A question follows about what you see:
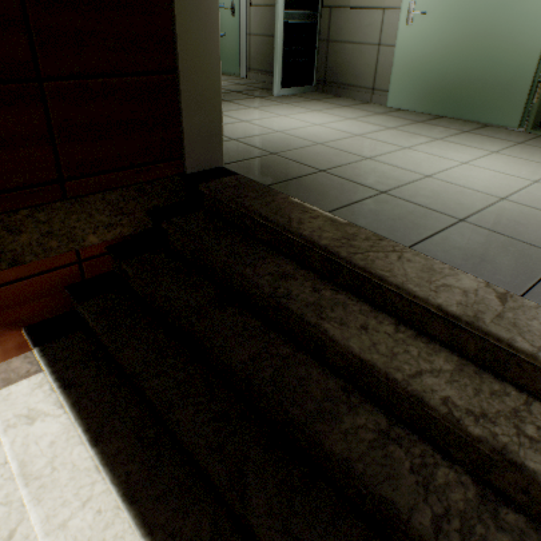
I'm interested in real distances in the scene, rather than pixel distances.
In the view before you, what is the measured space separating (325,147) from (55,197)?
2.01 m

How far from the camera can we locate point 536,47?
3.67 m

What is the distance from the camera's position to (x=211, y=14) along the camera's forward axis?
2.39m

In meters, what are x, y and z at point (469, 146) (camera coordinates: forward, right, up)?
(3.53, 1.68, 1.06)

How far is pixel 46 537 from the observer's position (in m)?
1.70

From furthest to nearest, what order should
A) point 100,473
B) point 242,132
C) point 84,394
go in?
point 242,132 → point 84,394 → point 100,473

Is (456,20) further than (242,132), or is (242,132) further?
(456,20)

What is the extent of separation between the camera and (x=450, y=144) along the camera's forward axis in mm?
3554

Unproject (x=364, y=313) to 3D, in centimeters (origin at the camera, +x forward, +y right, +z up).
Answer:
(180, 40, -17)

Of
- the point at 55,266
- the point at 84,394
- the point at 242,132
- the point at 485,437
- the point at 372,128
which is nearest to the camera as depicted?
the point at 485,437

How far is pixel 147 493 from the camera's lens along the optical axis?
5.49 ft

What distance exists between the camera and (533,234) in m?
2.10

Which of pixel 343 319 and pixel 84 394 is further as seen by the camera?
pixel 84 394

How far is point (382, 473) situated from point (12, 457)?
64.9 inches

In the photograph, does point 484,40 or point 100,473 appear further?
point 484,40

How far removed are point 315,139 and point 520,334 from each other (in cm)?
257

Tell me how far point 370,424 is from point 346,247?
0.76 metres

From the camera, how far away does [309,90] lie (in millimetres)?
5745

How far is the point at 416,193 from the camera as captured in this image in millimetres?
2551

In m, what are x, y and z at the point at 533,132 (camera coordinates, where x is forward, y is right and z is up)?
(4.01, 2.53, 1.33)

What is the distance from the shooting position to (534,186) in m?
2.71

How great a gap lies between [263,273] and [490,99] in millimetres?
3424

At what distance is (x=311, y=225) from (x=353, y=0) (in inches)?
163
